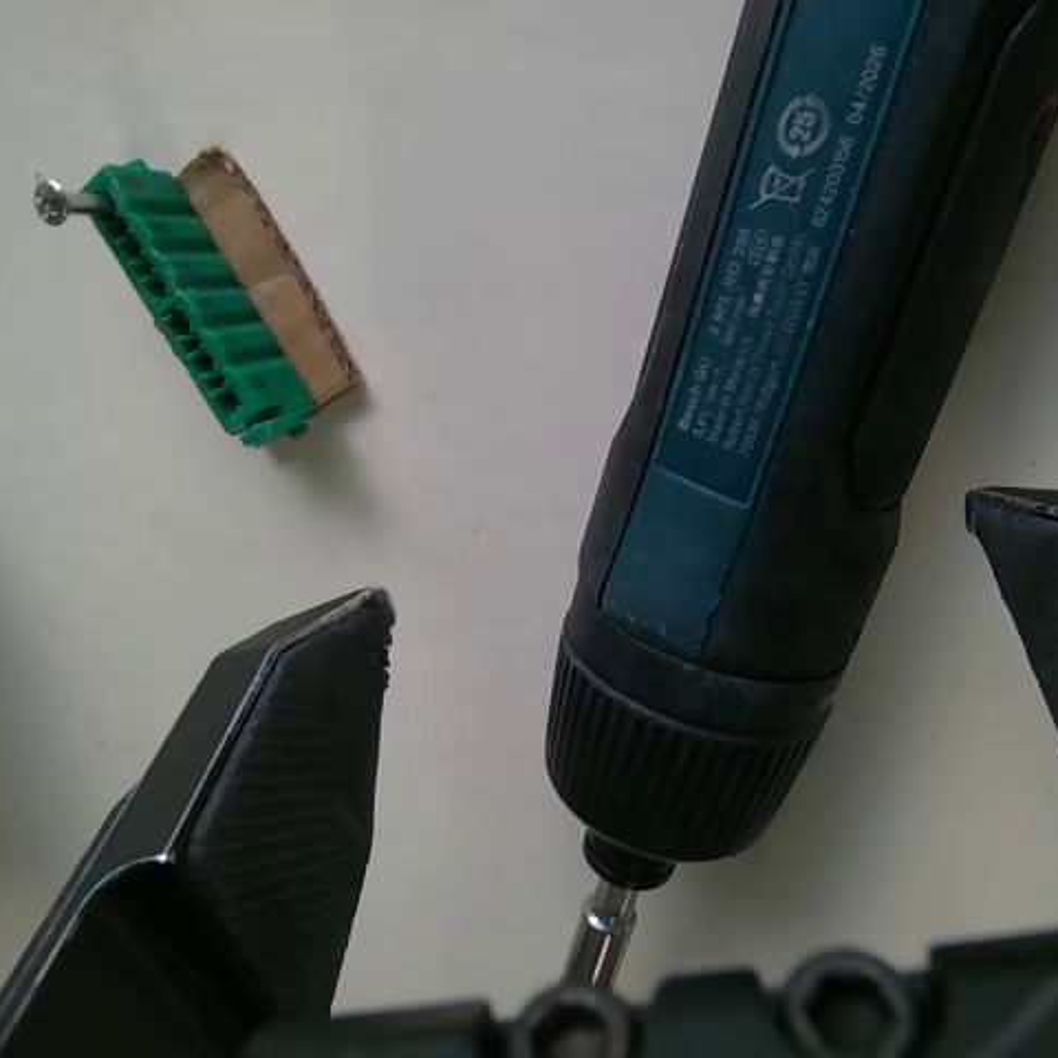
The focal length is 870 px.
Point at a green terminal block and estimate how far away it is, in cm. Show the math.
Pixel: (155, 232)
Opposite edges: (113, 167), (279, 434)
Span in pixels = sqrt((279 - 113)^2 + (434 - 167)^2) = 314 px
Physical span: about 4.4 cm
Distance = focal length * physical span / span in pixels = 870 * 4.4 / 314 = 12.2 cm
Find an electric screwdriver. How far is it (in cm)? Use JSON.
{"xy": [880, 126], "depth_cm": 8.2}
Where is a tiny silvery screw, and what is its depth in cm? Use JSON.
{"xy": [56, 203], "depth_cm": 12.0}
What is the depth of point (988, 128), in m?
0.083
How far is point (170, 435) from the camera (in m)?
0.148
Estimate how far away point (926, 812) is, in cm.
12.5
